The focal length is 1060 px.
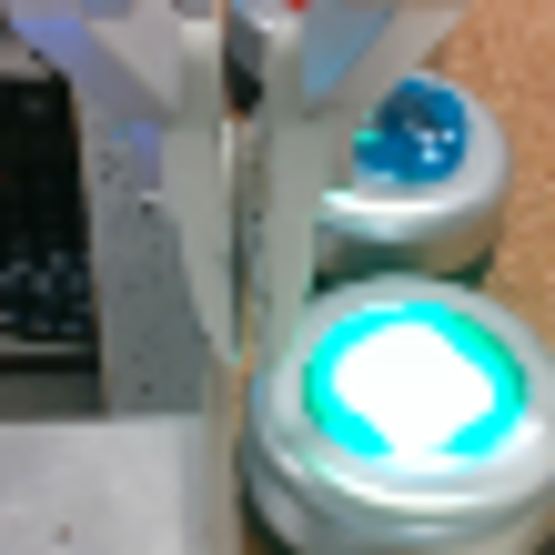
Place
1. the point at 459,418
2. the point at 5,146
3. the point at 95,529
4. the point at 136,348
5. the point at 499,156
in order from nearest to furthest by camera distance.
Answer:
the point at 459,418
the point at 499,156
the point at 95,529
the point at 136,348
the point at 5,146

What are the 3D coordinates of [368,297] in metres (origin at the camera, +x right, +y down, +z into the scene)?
(0.019, 0.004, 0.227)

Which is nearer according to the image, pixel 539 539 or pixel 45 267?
pixel 539 539

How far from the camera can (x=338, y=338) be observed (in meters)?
0.217

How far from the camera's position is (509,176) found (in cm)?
26.5

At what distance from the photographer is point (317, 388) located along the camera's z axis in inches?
8.20

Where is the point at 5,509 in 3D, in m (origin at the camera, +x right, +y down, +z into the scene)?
(-0.182, 0.156, 0.712)

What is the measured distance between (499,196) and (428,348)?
0.062m

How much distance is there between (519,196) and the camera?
311mm

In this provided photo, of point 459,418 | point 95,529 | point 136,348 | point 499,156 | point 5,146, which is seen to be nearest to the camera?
point 459,418

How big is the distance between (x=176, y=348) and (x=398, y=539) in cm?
127.5

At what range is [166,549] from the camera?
0.697 meters

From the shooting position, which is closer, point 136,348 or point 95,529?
point 95,529

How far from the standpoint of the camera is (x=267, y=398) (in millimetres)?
209

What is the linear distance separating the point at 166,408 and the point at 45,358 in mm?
267

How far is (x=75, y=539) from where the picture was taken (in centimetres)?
69.8

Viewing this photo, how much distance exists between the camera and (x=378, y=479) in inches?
7.71

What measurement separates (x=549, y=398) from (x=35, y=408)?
153.5cm

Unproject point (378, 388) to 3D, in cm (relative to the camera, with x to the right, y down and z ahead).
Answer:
(2.0, 2.2, 20.8)

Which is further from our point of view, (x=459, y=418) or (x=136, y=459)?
(x=136, y=459)

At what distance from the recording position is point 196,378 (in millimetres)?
1489
